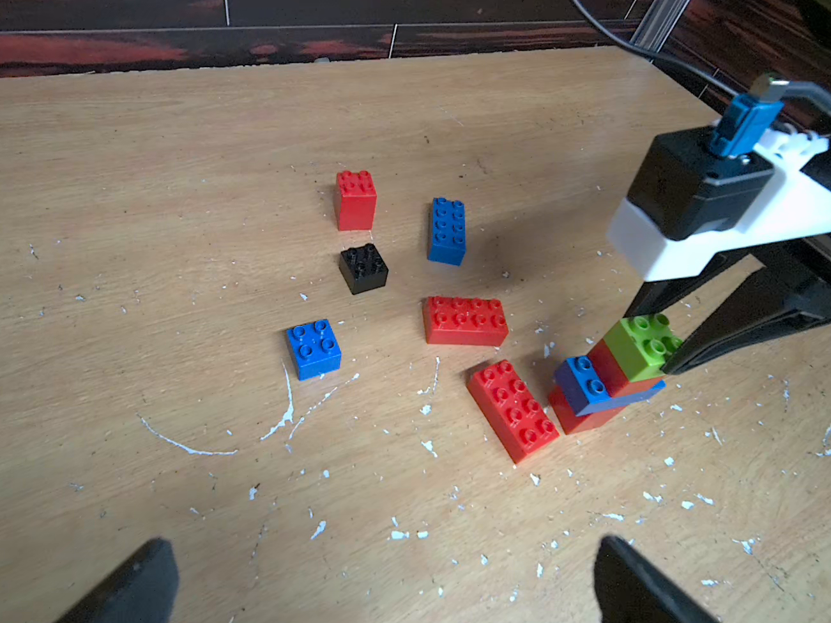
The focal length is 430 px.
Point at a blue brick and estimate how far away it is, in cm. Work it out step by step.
Position in the image: (311, 339)
Opposite edges: (308, 324), (322, 373)
Apparent span = √((322 - 308)² + (373 - 324)²) = 51 px
Real span ≈ 3.5 cm
Depth = focal length × real span / apparent span = 430 × 3.5 / 51 = 29.5 cm
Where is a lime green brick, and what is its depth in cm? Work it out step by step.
Position in the image: (643, 343)
Opposite edges: (617, 361), (670, 328)
Apparent span = √((670 - 617)² + (361 - 328)²) = 62 px
Real span ≈ 3.6 cm
Depth = focal length × real span / apparent span = 430 × 3.6 / 62 = 25.0 cm
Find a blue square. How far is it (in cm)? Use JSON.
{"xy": [575, 377], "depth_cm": 28.5}
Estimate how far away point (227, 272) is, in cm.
35.4
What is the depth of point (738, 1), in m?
0.655
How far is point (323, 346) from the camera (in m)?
0.305
